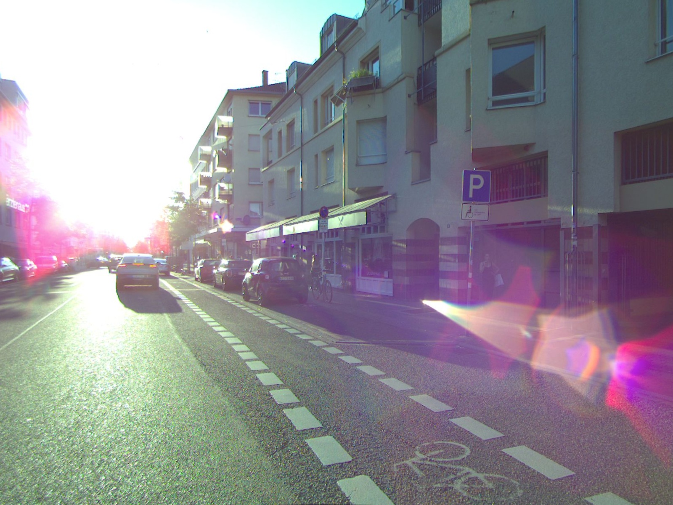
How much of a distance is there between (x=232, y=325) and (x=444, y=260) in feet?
21.7

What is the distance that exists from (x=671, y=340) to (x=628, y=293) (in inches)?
110

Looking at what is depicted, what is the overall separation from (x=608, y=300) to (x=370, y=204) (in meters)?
9.63

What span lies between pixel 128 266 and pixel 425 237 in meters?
12.7

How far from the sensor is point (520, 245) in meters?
11.8

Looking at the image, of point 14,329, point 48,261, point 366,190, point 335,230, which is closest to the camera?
point 14,329

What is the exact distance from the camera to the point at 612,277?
8804 millimetres

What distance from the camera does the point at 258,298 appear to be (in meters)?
13.3

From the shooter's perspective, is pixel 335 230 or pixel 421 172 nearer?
pixel 421 172

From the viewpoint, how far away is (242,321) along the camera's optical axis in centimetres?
969

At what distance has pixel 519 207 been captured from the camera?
1028cm

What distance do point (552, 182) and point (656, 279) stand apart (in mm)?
6060

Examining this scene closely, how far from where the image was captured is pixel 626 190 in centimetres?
813

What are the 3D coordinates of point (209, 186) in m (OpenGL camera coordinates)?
(-15.21, 7.62, -49.21)

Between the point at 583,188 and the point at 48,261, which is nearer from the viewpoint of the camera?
the point at 583,188

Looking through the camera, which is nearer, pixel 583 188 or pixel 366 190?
pixel 583 188

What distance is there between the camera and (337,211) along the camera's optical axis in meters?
16.0

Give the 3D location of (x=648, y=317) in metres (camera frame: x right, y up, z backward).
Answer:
(6.62, -1.34, -8.97)

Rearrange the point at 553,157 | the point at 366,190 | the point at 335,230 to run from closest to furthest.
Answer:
the point at 553,157 → the point at 366,190 → the point at 335,230

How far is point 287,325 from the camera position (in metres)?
9.29

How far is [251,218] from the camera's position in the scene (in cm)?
3890

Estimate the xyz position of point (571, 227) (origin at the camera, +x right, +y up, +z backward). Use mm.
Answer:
(4901, 495, -8787)

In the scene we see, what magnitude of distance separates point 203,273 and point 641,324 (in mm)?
22099
